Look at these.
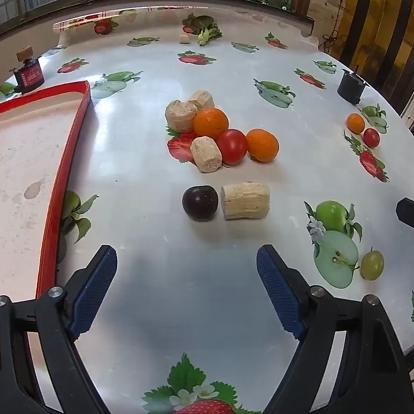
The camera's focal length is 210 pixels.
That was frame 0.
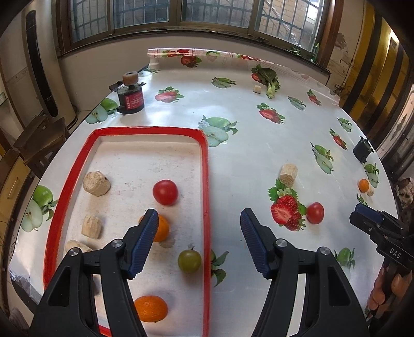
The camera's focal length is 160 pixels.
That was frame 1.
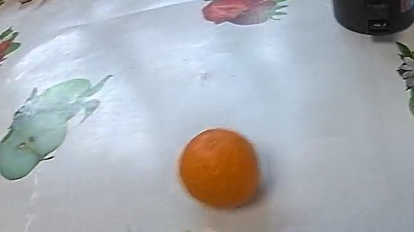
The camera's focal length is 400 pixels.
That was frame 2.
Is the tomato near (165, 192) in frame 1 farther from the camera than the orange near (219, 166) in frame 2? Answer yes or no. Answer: Yes
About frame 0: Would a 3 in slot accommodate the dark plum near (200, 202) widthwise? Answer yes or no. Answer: Yes
